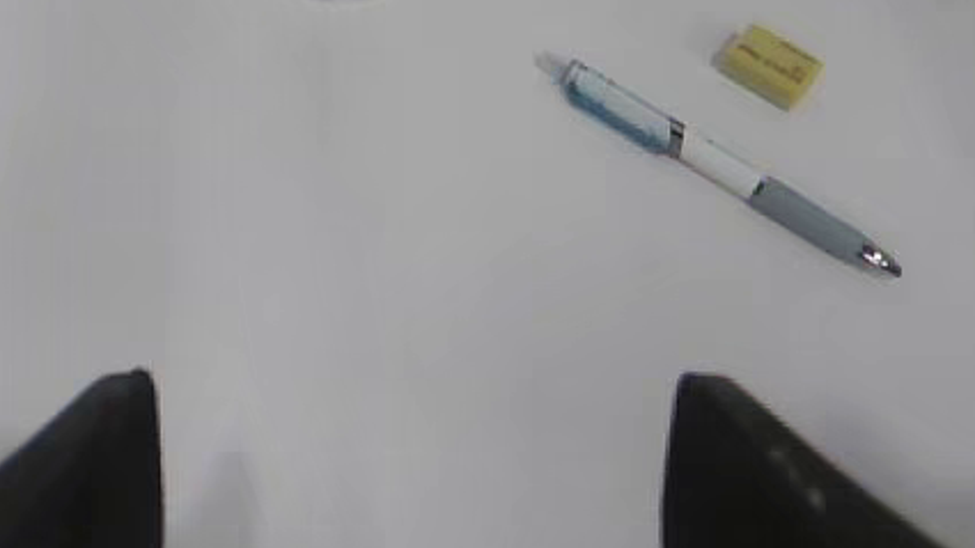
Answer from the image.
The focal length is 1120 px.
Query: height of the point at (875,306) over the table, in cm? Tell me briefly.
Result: The point at (875,306) is 0.0cm above the table.
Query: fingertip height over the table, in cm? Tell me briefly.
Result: The tool tip's height over the table is 22.5cm.
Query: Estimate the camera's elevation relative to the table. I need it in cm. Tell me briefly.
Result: The lens's height over the table is 34.2cm.
